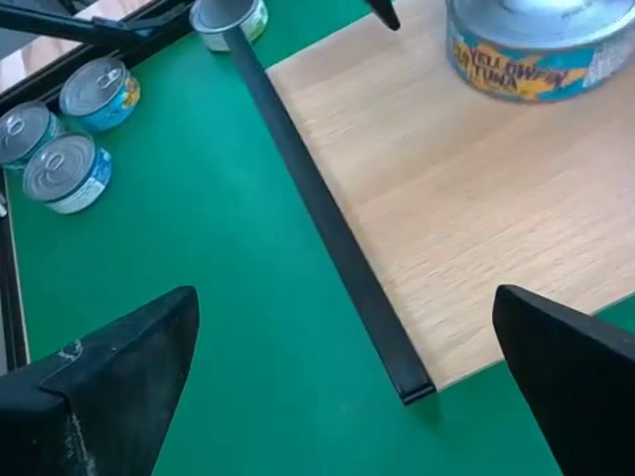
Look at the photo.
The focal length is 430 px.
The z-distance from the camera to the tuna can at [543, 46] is 17 cm.
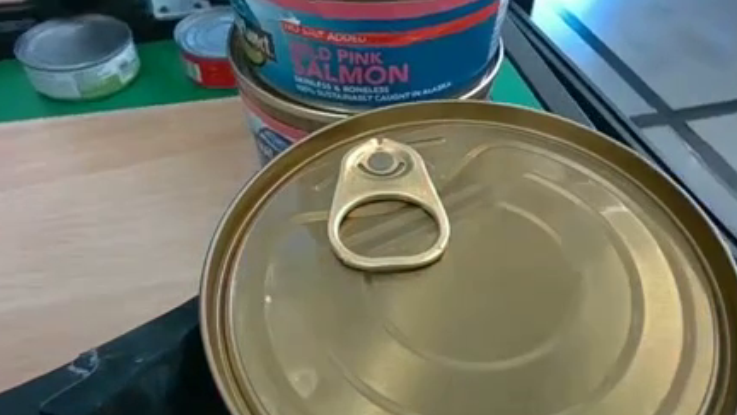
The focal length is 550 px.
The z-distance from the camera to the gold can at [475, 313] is 8 cm.
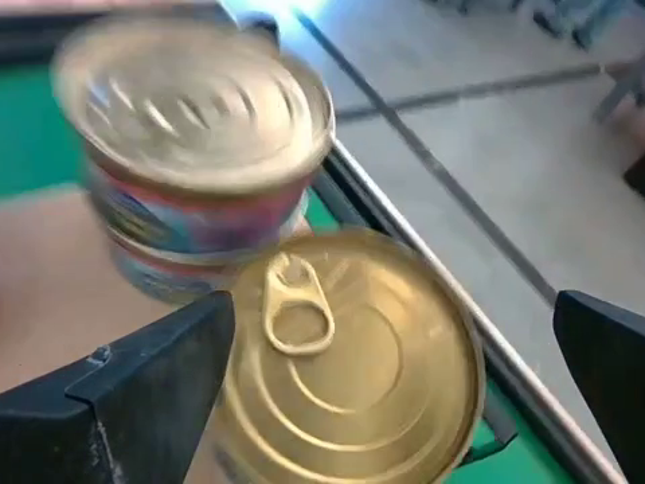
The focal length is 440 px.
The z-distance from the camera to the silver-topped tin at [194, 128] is 15 cm.
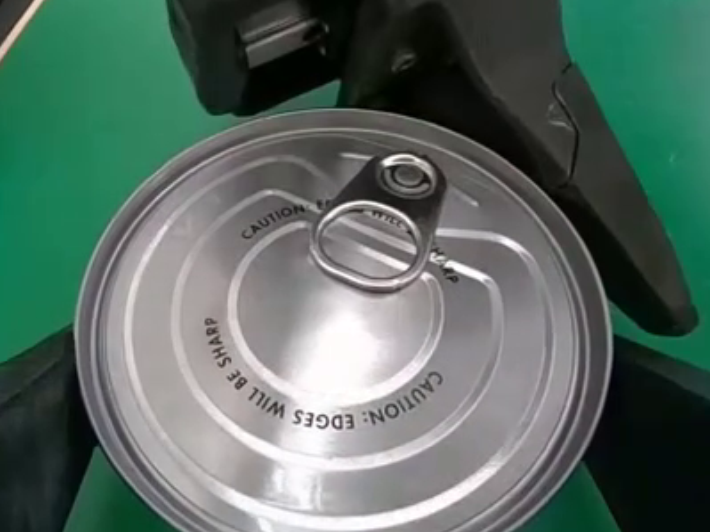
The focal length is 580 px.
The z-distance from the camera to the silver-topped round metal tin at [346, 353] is 10 cm.
